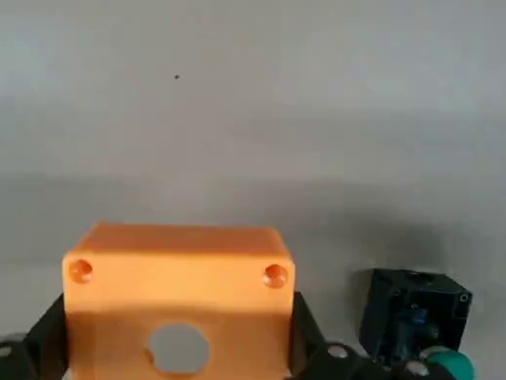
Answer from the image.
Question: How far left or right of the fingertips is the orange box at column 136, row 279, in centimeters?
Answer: Left by 1.3 centimeters

